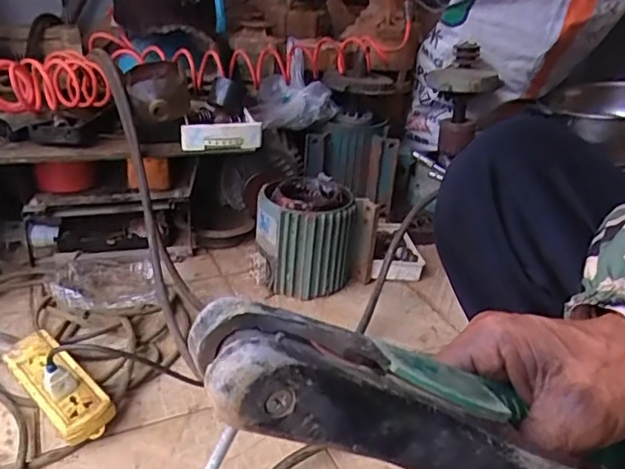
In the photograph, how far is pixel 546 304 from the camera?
0.36 metres

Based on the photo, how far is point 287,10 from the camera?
4.442 ft

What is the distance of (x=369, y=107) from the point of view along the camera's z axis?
1186 mm

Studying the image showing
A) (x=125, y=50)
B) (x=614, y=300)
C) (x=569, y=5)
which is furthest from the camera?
(x=569, y=5)

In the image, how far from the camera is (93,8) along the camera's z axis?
1610mm

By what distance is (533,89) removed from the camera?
1.24m

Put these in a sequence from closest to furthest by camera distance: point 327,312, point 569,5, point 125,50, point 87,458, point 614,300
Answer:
point 614,300
point 87,458
point 327,312
point 125,50
point 569,5

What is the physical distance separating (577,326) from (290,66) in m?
0.94

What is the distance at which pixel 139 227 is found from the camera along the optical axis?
996 mm

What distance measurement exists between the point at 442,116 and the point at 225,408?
116.5 centimetres

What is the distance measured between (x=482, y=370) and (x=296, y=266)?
622 millimetres

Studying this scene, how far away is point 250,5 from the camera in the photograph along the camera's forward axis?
1.36 m

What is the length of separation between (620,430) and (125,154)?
779mm

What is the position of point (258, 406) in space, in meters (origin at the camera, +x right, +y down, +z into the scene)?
(-0.016, 0.051, 0.166)

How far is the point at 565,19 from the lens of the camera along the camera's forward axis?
45.55 inches

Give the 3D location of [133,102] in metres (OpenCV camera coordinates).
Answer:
(-0.278, -0.205, 0.863)

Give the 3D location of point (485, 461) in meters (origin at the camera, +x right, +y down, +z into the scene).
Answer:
(0.062, 0.081, 0.198)

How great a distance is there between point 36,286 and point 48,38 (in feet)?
2.70

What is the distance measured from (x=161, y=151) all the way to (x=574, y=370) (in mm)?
766

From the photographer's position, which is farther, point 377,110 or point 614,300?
point 377,110

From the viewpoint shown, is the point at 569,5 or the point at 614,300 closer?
the point at 614,300

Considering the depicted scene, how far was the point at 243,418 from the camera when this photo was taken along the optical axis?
6.49 inches
